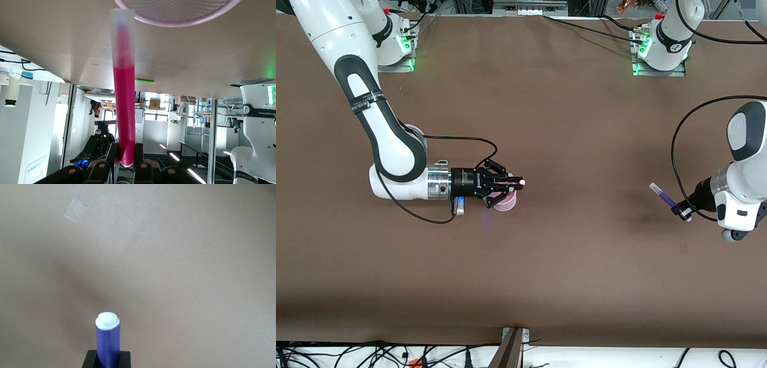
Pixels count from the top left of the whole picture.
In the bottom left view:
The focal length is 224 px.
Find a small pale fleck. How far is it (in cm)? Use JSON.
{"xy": [75, 209], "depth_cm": 33.5}
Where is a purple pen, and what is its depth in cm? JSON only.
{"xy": [107, 355], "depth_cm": 14.4}
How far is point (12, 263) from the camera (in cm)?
34.6
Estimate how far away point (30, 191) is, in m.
0.323
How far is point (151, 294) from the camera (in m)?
0.380
